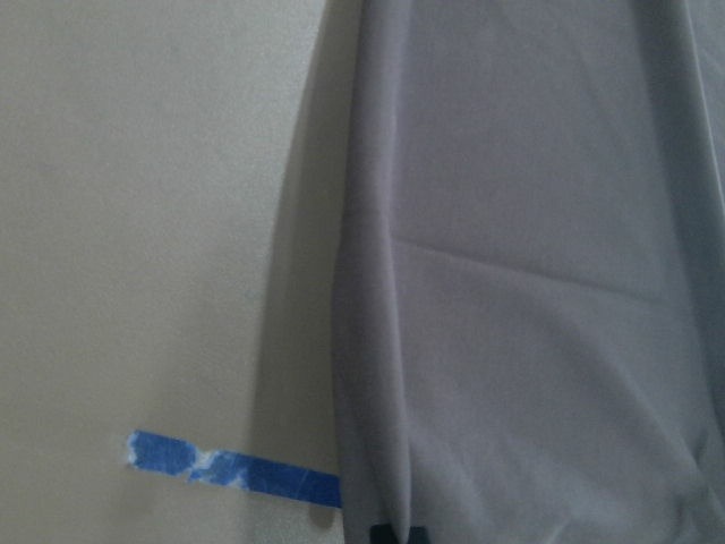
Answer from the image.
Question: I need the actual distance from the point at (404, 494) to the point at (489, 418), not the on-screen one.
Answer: Approximately 6.1 cm.

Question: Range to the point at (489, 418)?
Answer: Approximately 21.0 cm.

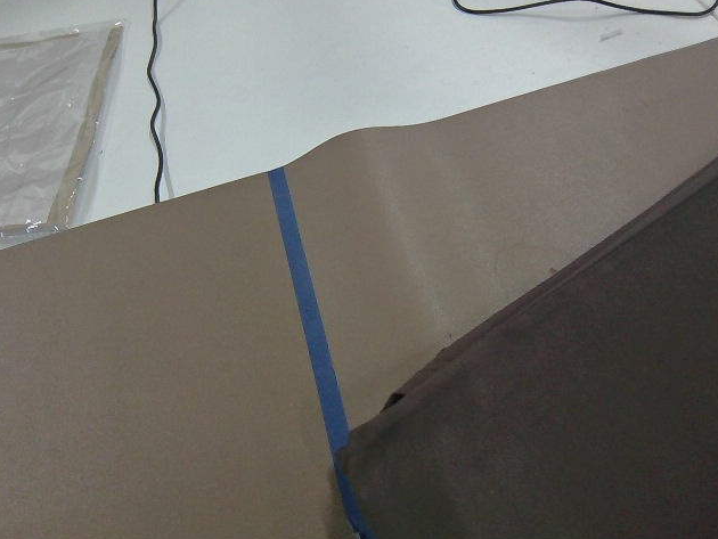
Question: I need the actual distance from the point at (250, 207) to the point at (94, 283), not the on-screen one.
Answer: Approximately 9.6 cm.

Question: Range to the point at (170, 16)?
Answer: Approximately 59.3 cm.

